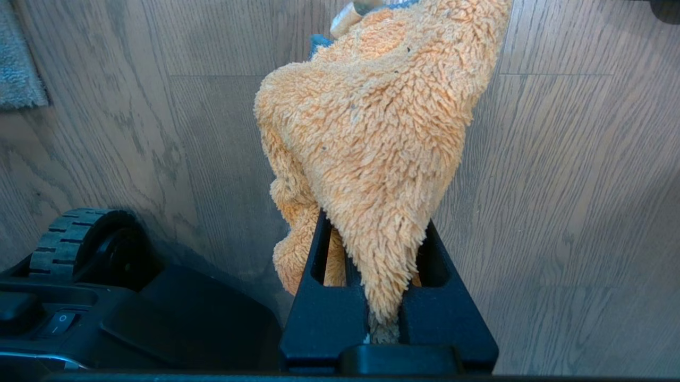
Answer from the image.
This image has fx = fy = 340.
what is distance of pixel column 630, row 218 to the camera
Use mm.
465mm, roughly.

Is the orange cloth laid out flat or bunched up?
The orange cloth is bunched up.

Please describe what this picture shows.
A black gripper is holding a fluffy, light orange cloth above a wood-grain floor, with part of a black wheeled machine visible at the lower left and a piece of blue fabric at the upper left.

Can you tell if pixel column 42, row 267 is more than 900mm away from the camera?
nope

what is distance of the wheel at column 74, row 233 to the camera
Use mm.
Roughly 395mm.

